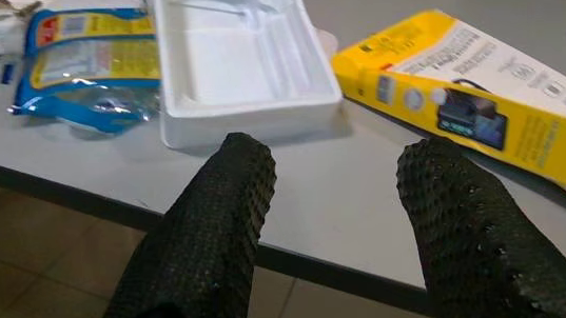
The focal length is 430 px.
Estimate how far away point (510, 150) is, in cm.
23.2
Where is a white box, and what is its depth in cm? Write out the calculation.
Pixel: (246, 66)
Endpoints: (158, 46), (313, 29)
Size in the image = √((313 − 158)² + (46 − 29)²) = 156 px
Actual size ≈ 9.7 cm
Distance from the camera = focal length × actual size ÷ size in the image = 430 × 9.7 ÷ 156 = 26.7 cm
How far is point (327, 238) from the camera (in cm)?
19.6
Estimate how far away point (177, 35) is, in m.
0.276
